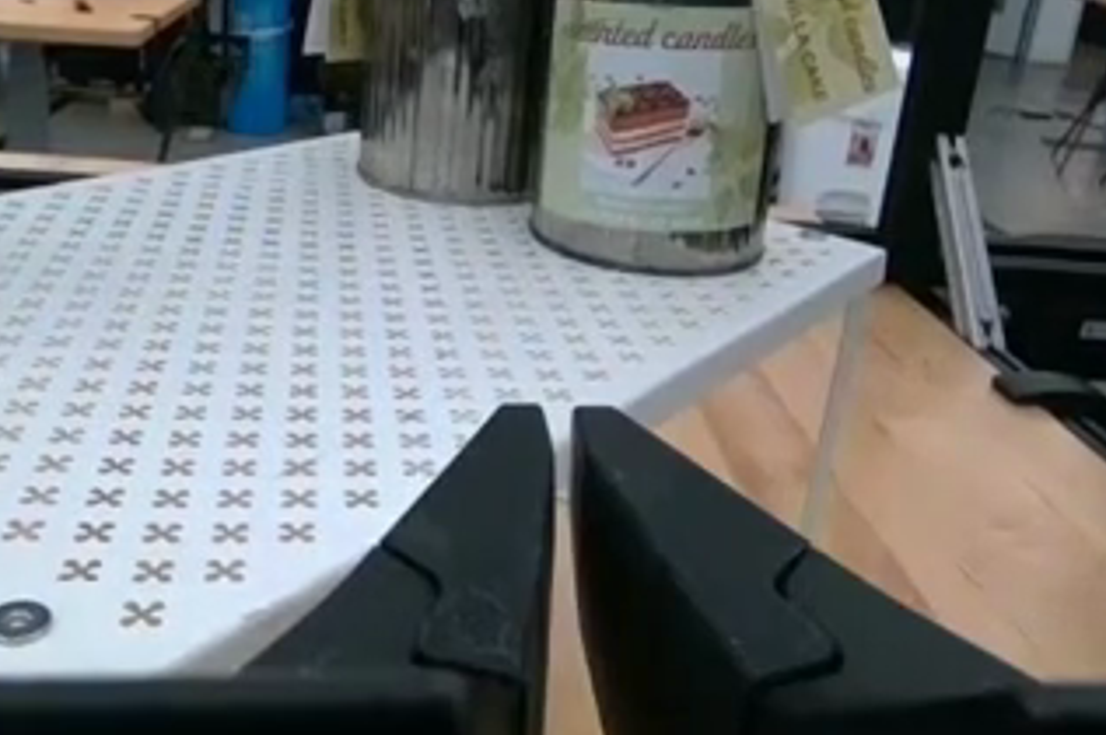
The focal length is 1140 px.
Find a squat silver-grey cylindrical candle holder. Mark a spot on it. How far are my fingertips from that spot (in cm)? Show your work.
Where the fingertips would meet: pixel (566, 468), depth ≈ 11.0 cm
Squat silver-grey cylindrical candle holder: pixel (656, 117), depth ≈ 32.4 cm
Ahead = object depth − fingertip depth = 32.4 − 11.0 = 21.4 cm
Right of the fingertips ≈ 4.6 cm
Down from the fingertips ≈ -6.3 cm
Total distance = √(ahead² + right² + down²) = √(21.4² + 4.6² + (-6.3)²) = 22.8 cm
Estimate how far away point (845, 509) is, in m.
0.493
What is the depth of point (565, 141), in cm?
34.1
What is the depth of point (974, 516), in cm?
49.6
